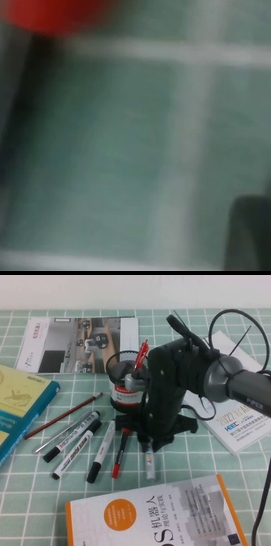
Depth to the spot at pixel (x=200, y=65), please. Report lengths in m. Leave out the unit. -> 0.126
Give an estimate of the distance between the spot at pixel (x=256, y=152) and the spot at pixel (x=198, y=130). Report lengths in m. Leave out the unit. -> 0.010
How far from the camera would you say the spot at pixel (x=9, y=71) is? Report lengths in m. Leave out the unit. -> 0.126
What is the depth value of the spot at pixel (x=71, y=76)? Report lengths in m. Leave out the unit. -> 0.125
